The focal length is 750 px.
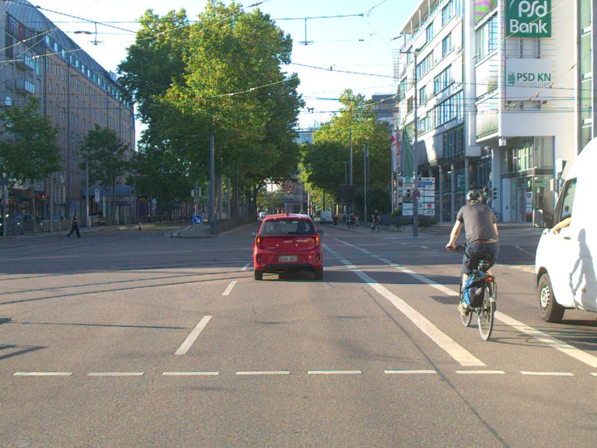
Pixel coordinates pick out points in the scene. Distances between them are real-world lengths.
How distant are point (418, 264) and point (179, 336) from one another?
1269cm

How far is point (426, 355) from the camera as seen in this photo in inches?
308

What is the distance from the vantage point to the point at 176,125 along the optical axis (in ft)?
180

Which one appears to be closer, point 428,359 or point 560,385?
point 560,385

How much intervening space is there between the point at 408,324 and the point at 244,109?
46687 millimetres

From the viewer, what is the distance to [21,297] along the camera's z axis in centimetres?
1388

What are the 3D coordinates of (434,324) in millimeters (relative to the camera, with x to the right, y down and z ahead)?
(1789, 1260, 9813)

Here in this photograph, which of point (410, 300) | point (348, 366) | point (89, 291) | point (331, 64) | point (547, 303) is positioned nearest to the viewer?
point (348, 366)

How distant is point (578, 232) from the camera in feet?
31.5

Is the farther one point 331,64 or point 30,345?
point 331,64

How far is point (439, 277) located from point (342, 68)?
7689 millimetres

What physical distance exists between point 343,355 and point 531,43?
5442cm

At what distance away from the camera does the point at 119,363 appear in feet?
24.0

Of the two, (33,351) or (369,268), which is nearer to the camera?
(33,351)

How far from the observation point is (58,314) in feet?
35.6

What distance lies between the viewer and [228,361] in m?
7.48

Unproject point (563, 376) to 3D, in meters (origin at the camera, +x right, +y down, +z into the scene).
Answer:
(2.41, 1.32, 6.78)

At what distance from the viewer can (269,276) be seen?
682 inches

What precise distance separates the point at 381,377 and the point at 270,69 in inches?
2674

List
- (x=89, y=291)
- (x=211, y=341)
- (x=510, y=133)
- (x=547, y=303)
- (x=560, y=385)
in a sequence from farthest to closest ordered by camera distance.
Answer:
(x=510, y=133) > (x=89, y=291) > (x=547, y=303) > (x=211, y=341) > (x=560, y=385)

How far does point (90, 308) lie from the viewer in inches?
461

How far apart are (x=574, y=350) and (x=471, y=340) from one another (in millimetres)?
1140

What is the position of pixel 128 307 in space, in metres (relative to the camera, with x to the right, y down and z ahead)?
(-2.62, 1.23, 11.69)
